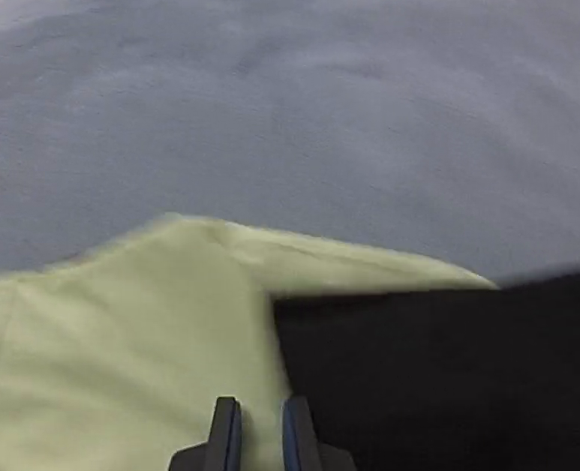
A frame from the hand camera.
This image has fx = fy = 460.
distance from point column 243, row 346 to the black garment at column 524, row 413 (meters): 0.08
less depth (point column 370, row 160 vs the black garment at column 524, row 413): black garment at column 524, row 413
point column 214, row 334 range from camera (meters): 0.12
